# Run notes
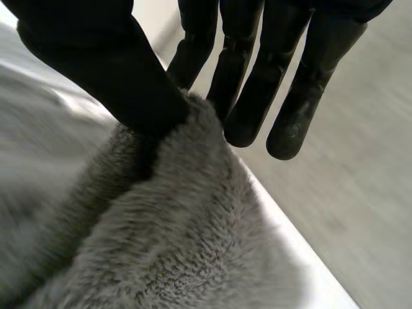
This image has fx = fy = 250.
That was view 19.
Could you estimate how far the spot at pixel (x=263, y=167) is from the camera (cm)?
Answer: Roughly 63.1 centimeters.
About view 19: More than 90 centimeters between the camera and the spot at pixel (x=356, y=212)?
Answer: No.
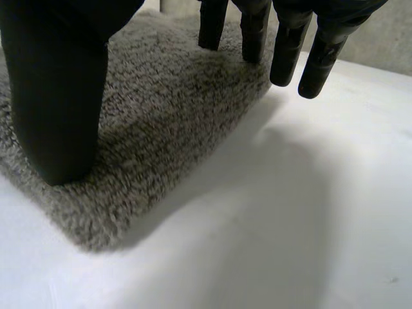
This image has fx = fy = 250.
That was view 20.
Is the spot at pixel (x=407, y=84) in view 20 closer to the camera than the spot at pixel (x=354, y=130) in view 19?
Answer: Yes.
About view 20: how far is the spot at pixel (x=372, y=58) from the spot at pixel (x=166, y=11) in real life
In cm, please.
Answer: Roughly 63.0 centimeters.
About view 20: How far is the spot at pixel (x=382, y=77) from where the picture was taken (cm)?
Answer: Roughly 46.0 centimeters.
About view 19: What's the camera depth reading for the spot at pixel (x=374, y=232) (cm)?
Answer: Roughly 48.9 centimeters.
